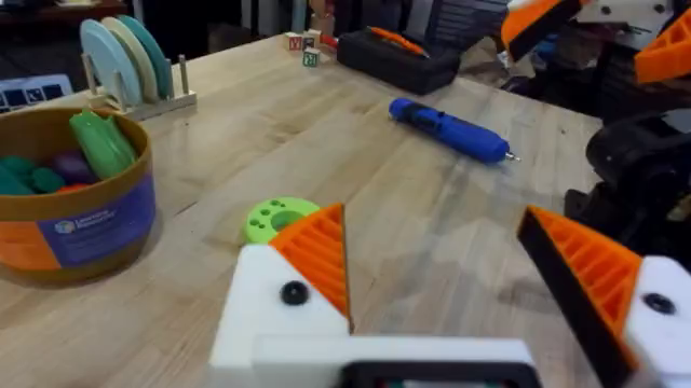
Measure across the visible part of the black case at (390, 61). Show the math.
Actual size ~ 26.0 cm
Endpoints: (338, 50), (454, 75)
Size in the image = sqrt((454 - 338)**2 + (75 - 50)**2) = 119 px
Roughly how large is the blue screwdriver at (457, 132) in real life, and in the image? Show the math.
Actual size ~ 22.7 cm
Endpoints: (391, 102), (517, 160)
Size in the image = sqrt((517 - 391)**2 + (160 - 102)**2) = 139 px
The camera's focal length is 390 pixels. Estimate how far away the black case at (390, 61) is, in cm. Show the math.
Distance from the camera = focal length * actual size / size in the image = 390 * 26.0 / 119 = 85.2 cm
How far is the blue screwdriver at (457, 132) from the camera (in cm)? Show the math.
Distance from the camera = focal length * actual size / size in the image = 390 * 22.7 / 139 = 63.7 cm
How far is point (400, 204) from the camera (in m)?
0.488
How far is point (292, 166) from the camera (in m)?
0.516
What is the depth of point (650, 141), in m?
0.352
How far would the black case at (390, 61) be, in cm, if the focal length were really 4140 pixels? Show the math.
Distance from the camera = focal length * actual size / size in the image = 4140 * 26.0 / 119 = 904.5 cm
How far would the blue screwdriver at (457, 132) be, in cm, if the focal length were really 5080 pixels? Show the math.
Distance from the camera = focal length * actual size / size in the image = 5080 * 22.7 / 139 = 829.6 cm
